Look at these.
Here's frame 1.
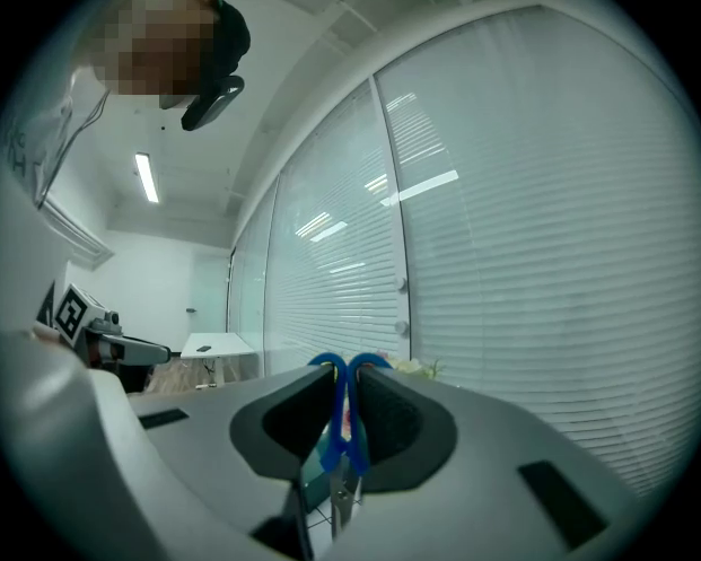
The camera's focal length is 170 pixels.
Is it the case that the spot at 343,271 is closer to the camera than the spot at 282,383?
no
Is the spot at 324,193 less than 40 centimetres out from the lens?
no
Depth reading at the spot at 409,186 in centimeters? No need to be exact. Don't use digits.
forty-five centimetres
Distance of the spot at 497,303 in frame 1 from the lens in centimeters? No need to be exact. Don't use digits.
twenty-seven centimetres
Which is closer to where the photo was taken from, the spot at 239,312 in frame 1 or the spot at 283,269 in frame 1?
the spot at 283,269 in frame 1
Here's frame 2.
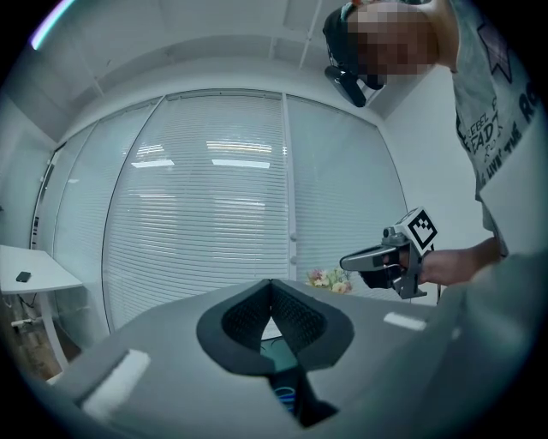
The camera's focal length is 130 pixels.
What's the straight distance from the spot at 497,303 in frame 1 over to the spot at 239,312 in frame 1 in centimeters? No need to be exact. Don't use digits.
two hundred forty-one centimetres
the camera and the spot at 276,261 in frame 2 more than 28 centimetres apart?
yes
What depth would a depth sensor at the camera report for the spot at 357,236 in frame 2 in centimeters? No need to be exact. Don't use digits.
sixty-eight centimetres
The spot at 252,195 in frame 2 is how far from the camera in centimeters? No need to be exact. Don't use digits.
sixty-three centimetres
